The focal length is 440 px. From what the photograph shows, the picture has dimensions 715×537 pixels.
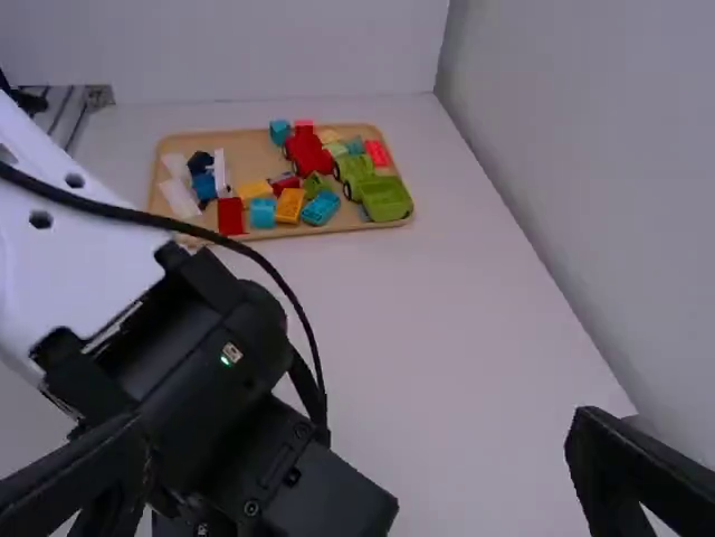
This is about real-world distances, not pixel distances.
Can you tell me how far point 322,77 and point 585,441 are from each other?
0.881 metres

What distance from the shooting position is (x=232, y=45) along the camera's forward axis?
0.776 metres

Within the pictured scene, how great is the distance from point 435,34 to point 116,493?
0.927m

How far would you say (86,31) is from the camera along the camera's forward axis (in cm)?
71.4

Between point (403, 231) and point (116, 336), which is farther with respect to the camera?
point (403, 231)

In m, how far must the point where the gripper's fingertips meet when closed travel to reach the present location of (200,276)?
0.096

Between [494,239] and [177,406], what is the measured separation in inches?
22.14

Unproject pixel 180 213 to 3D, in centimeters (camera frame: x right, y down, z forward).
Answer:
(-24.9, -8.4, 60.9)

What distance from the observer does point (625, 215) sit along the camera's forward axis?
496 millimetres

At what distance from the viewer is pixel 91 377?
0.135m

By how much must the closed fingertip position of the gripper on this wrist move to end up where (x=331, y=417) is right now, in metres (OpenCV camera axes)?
(-0.029, 0.111, 0.348)

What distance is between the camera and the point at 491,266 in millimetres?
600

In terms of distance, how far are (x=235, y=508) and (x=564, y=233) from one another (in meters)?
0.557

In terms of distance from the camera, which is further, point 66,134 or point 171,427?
point 66,134

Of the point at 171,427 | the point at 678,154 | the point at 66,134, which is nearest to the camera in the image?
the point at 171,427

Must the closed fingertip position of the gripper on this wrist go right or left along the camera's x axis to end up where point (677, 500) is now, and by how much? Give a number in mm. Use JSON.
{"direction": "right", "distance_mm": 46}

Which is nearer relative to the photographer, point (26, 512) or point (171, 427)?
point (26, 512)

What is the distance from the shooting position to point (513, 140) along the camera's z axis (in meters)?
0.693

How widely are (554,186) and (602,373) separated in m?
0.260

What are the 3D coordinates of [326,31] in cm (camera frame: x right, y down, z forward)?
(-5.9, -44.1, 79.4)

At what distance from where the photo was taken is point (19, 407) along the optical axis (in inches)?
16.70

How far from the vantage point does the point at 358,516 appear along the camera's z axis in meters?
0.182

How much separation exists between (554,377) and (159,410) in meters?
0.459

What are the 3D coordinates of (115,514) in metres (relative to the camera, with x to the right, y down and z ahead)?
(-0.046, 0.046, 0.082)

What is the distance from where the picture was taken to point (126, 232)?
0.153m

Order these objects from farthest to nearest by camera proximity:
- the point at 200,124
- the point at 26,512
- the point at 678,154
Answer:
the point at 200,124 → the point at 678,154 → the point at 26,512

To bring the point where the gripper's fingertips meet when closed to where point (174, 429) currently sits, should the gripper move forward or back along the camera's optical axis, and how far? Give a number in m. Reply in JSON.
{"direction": "forward", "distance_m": 0.049}
